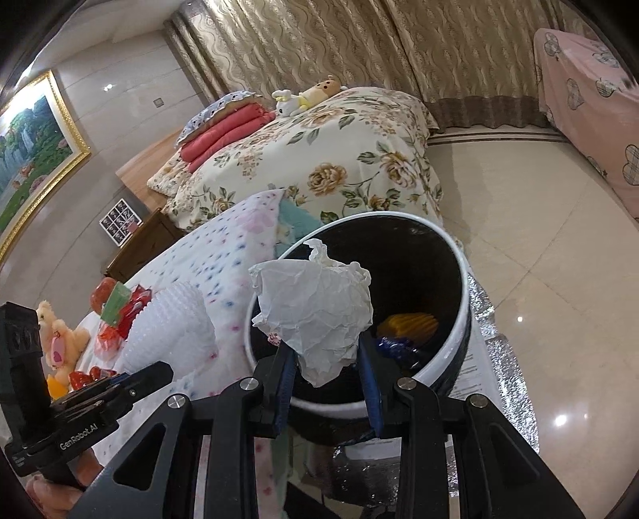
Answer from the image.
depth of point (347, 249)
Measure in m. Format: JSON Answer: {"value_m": 0.282}
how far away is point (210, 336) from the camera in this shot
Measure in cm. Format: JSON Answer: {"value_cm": 15.7}
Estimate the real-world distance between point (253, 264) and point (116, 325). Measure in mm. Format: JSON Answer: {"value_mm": 224}
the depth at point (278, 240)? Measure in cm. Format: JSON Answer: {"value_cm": 35.3}
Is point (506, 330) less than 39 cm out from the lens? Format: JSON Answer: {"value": false}
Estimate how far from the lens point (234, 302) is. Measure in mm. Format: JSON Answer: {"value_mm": 229}
